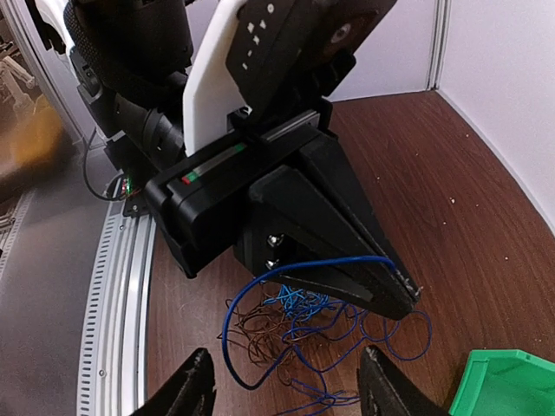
<question>For pointing straight at the green plastic bin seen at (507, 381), is the needed shift up or down in the camera frame?</question>
<answer>Down, in the camera frame.</answer>
<question>Looking at this photo, what's the depth of the green plastic bin?</question>
<answer>The camera is 0.255 m from the green plastic bin.</answer>
<question>Does the green plastic bin appear on the left or right relative to the tool tip?</question>
<answer>right</answer>
